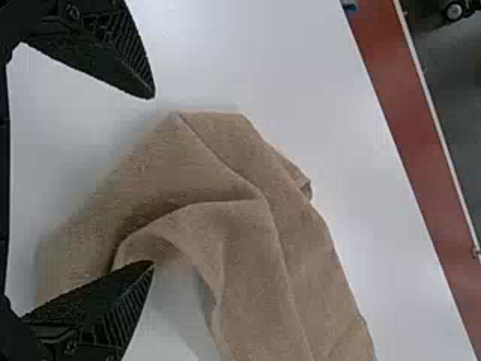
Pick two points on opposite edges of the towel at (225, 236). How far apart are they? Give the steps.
Actual size: about 26.6 cm
Edge pixels: (51, 236), (329, 236)
Apparent size = 329 - 51 = 278 px
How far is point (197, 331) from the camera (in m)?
0.280
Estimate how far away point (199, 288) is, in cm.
28.2
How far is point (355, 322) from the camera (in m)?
0.418
